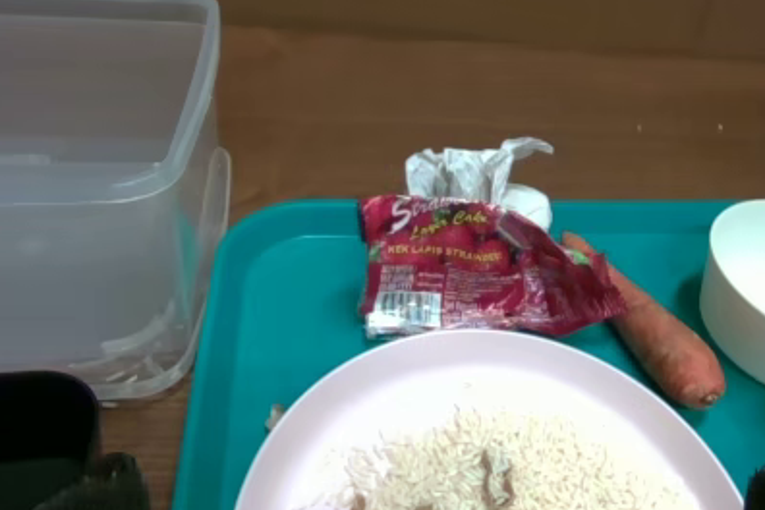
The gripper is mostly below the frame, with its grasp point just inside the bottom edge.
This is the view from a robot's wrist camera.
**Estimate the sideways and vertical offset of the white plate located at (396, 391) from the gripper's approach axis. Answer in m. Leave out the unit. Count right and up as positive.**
[-0.022, -0.091]

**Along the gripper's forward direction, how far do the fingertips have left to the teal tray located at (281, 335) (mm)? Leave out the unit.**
182

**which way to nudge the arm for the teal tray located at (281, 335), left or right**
left

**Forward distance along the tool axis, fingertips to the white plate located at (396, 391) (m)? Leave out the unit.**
0.143

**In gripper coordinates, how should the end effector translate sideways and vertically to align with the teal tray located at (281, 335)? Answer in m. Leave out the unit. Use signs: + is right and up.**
[-0.080, -0.088]

